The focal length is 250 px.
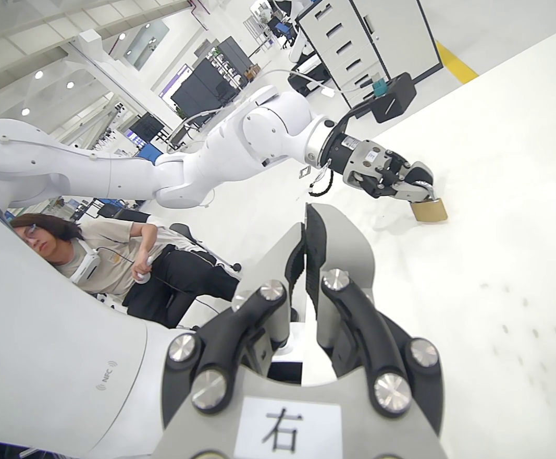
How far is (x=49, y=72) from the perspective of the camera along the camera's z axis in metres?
3.96

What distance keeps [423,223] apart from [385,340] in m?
0.35

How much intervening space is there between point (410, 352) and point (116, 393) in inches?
18.03

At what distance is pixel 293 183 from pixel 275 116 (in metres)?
1.78

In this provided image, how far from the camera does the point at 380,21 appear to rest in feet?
5.07

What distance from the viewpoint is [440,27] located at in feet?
7.25

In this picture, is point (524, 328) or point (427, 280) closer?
point (524, 328)

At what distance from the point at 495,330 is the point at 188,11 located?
7268mm

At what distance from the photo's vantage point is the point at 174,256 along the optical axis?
4.060ft

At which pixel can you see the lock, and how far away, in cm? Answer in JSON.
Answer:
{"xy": [430, 210], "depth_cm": 34.0}

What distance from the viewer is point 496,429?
0.633 feet

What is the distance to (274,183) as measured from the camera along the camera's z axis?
92.95 inches

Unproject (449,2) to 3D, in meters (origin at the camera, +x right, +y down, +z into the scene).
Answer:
(1.806, -2.391, 2.329)

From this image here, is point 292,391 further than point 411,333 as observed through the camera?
No

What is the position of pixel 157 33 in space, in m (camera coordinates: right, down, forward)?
(-2.623, -4.248, 5.222)

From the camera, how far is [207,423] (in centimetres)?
5.7

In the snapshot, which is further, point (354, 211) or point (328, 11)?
point (328, 11)

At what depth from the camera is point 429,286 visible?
0.30m
